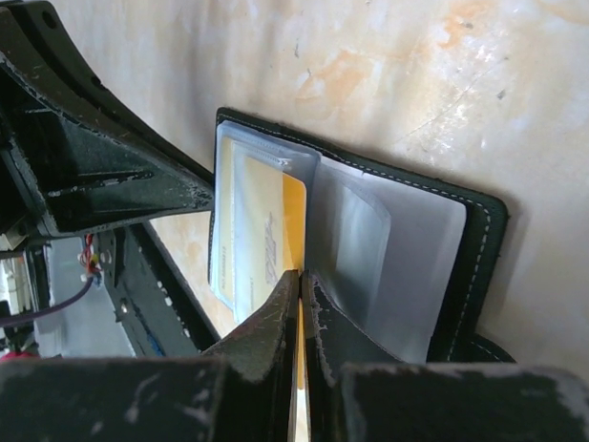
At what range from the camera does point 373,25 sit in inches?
5.21

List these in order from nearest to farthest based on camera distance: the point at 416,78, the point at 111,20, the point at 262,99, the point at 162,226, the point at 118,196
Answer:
the point at 416,78
the point at 262,99
the point at 118,196
the point at 162,226
the point at 111,20

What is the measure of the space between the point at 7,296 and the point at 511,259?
150.0 centimetres

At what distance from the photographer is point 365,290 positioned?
0.142 metres

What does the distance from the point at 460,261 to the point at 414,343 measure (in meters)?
0.032

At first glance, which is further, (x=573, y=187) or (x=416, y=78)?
(x=416, y=78)

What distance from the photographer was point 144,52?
0.292 m

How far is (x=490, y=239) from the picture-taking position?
0.353 feet

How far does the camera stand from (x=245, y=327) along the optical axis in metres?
0.092

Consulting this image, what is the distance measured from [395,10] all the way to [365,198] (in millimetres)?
59

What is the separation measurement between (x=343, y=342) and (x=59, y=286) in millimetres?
797

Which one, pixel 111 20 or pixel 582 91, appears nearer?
pixel 582 91

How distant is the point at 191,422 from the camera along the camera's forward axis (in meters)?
0.031

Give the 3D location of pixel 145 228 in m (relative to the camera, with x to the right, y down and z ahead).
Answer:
(-0.130, 0.007, 0.368)

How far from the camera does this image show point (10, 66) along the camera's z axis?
16.6cm

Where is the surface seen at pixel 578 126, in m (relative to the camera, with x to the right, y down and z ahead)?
(0.065, -0.022, 0.091)

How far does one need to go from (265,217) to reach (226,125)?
5.5 centimetres

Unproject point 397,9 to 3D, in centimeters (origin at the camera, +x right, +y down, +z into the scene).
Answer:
(3.2, -6.5, 12.4)

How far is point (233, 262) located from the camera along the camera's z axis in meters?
0.202

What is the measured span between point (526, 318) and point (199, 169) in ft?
0.535

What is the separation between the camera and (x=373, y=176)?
13.4cm

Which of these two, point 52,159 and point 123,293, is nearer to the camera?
point 52,159

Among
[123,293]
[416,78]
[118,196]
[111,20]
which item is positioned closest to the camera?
[416,78]
